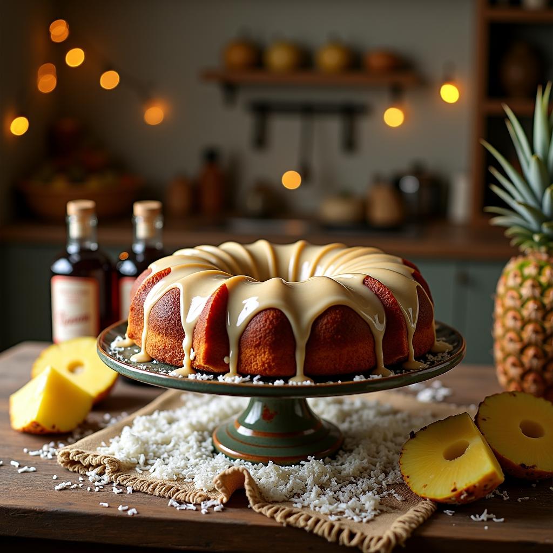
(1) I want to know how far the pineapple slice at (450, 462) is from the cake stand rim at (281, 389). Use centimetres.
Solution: 14.8 centimetres
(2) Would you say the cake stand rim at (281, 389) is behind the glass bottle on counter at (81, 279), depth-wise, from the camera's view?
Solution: No
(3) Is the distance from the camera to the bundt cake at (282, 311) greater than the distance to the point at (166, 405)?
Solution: No
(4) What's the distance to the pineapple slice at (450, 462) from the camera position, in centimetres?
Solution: 90.6 centimetres
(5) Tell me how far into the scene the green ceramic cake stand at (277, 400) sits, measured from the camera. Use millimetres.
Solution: 1002 millimetres
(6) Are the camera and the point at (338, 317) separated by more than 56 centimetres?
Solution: Yes
